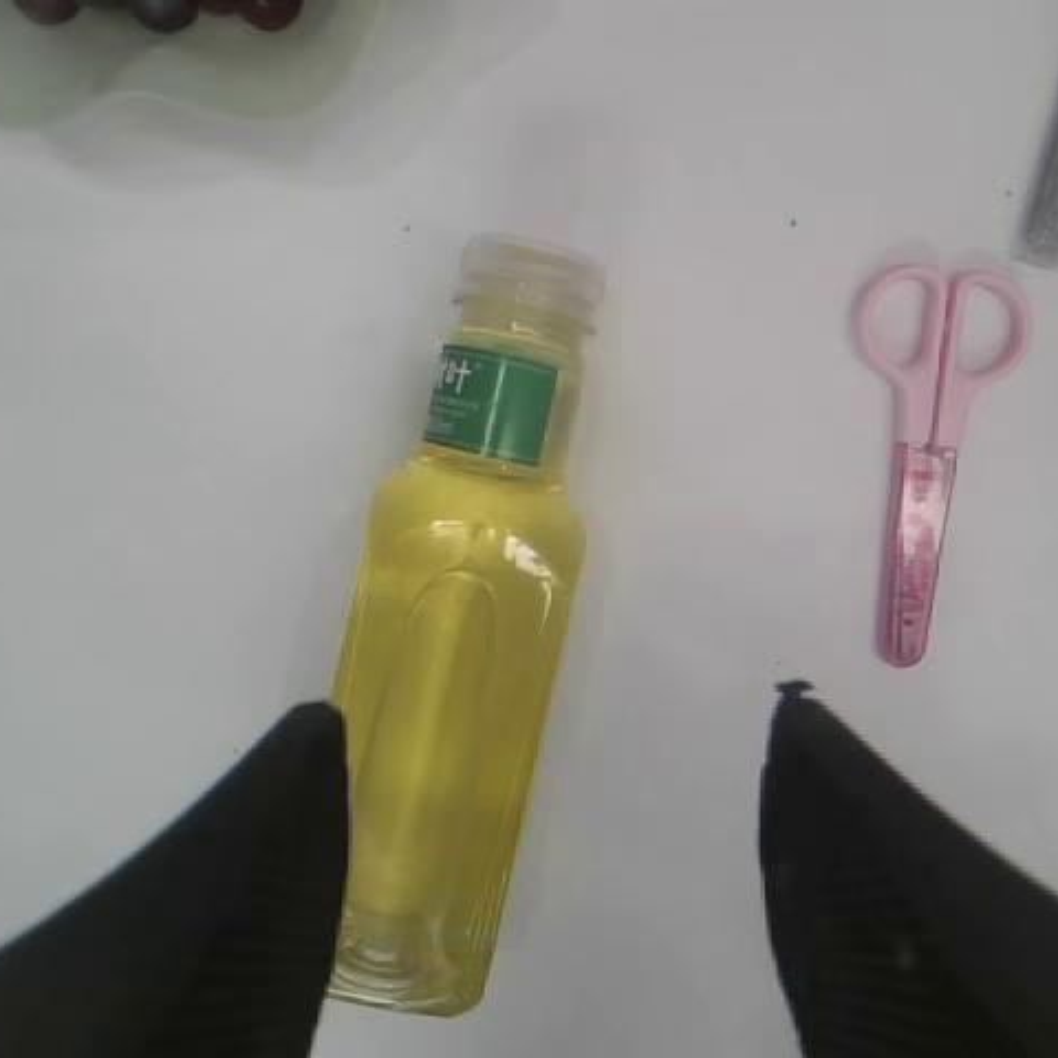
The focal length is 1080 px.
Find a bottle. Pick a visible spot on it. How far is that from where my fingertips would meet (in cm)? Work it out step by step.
Where the fingertips would meet: at (553, 779), depth ≈ 12.0 cm
Bottle: at (470, 686), depth ≈ 28.2 cm
Ahead = object depth − fingertip depth = 28.2 − 12.0 = 16.2 cm
Right of the fingertips ≈ -1.9 cm
Down from the fingertips ≈ 1.8 cm
Straight-line distance = √(ahead² + right² + down²) = √(16.2² + (-1.9)² + 1.8²) = 16.4 cm
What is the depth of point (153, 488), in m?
0.326
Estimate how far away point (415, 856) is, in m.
0.284
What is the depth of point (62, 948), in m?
0.073
